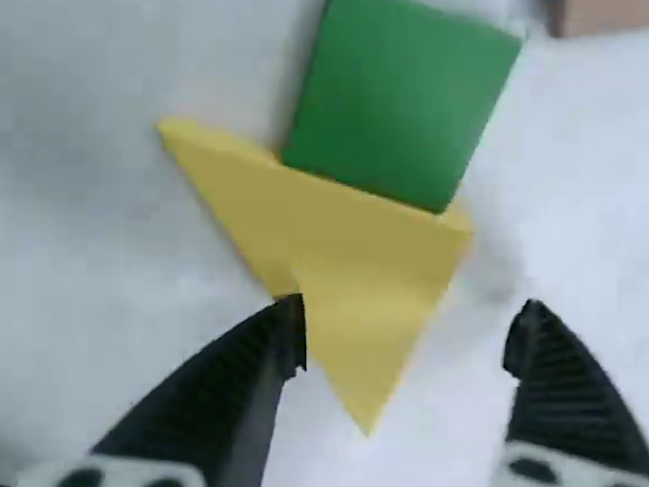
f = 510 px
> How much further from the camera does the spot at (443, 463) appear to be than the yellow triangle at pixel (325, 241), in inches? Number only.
1.3
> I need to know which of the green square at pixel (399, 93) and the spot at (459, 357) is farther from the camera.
spot at (459, 357)
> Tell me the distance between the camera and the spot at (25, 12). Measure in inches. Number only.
3.8
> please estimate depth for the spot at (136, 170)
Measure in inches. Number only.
4.5
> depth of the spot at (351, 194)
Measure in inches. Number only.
4.3
